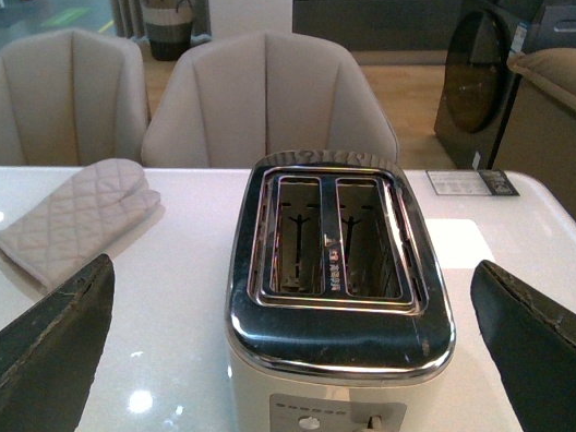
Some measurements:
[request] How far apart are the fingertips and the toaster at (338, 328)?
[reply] I estimate 0.191 m.
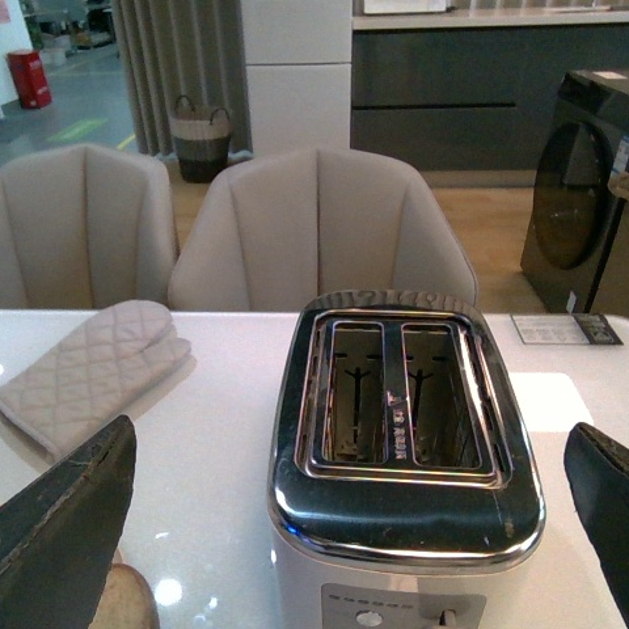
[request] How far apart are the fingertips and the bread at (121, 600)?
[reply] I estimate 0.346 m.
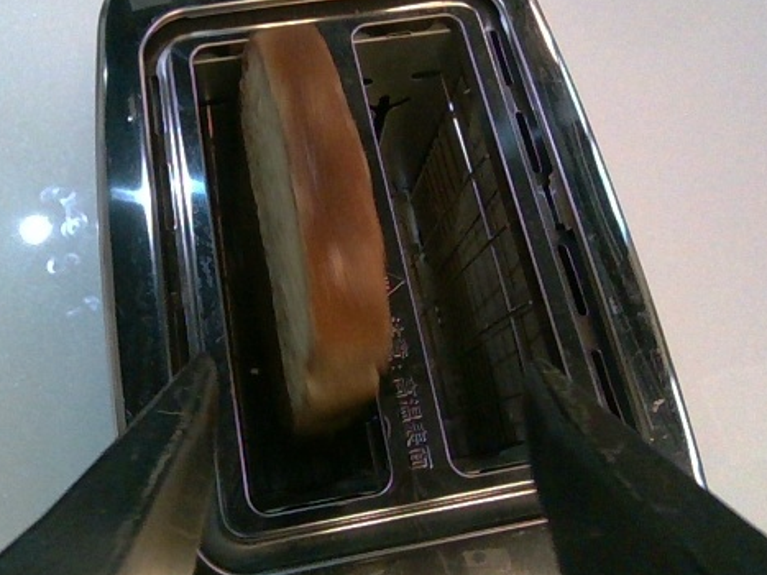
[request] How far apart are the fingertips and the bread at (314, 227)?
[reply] I estimate 0.061 m.
